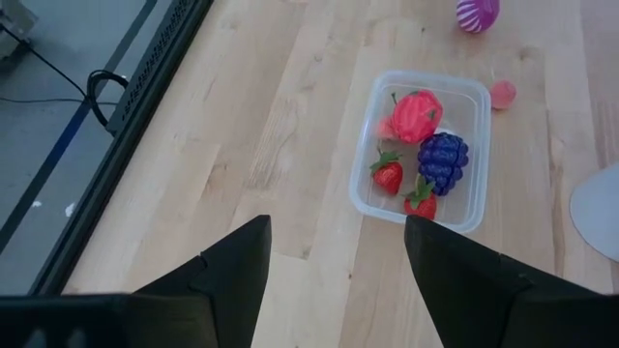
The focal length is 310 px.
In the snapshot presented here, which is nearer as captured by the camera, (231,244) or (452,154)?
(231,244)

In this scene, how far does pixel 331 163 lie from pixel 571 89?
30.7cm

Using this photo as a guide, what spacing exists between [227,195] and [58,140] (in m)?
1.61

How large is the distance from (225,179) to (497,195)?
0.31 m

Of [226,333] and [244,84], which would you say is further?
[244,84]

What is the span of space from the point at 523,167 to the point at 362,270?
212 mm

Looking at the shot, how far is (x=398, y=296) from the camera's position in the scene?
304 mm

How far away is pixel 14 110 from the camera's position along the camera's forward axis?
5.239 ft

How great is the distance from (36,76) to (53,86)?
143mm

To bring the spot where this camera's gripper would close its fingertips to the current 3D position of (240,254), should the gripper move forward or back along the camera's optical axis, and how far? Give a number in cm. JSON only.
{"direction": "back", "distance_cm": 3.5}

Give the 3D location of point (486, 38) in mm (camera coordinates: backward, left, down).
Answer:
(-423, -238, -190)

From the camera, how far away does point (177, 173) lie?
384 millimetres

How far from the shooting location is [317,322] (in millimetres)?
302

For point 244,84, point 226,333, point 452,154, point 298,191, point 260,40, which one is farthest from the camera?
point 260,40

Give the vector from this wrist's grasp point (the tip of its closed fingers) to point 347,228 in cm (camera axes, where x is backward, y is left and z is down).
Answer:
(-22.7, -2.8, 3.6)

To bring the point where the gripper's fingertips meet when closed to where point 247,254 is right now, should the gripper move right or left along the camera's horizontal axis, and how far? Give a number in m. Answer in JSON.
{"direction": "left", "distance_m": 0.026}

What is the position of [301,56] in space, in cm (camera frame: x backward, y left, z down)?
(-44.3, 1.5, -17.2)

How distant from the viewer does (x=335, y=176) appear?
363 mm

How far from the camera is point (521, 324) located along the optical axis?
0.183ft

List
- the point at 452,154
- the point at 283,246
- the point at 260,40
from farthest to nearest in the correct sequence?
the point at 260,40
the point at 283,246
the point at 452,154

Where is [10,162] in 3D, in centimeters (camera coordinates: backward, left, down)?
(-147.0, 143.2, -7.0)

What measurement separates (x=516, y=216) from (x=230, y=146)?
1.091 ft

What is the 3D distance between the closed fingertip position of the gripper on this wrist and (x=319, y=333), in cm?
22.9

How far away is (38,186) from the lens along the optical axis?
1405mm

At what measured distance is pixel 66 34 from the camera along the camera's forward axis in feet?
6.01

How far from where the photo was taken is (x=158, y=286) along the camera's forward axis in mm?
60

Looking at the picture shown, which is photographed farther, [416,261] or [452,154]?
[452,154]
